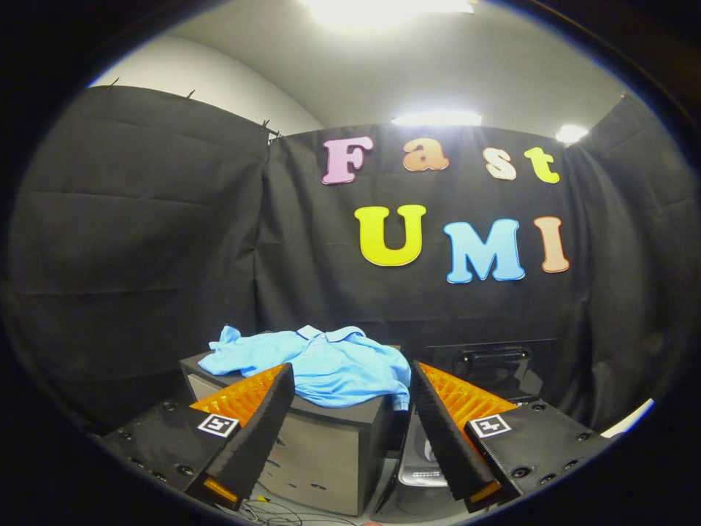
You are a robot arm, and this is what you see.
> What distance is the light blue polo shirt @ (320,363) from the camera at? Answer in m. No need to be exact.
Approx. 0.36 m.
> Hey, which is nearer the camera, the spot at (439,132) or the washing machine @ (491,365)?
The washing machine @ (491,365).
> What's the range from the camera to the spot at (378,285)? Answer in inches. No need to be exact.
Approx. 41 in.
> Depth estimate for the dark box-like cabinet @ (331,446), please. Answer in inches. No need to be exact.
Approx. 9 in.
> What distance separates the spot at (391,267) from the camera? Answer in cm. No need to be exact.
Approx. 104 cm.
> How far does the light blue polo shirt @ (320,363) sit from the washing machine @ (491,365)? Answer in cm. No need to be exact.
Approx. 39 cm.
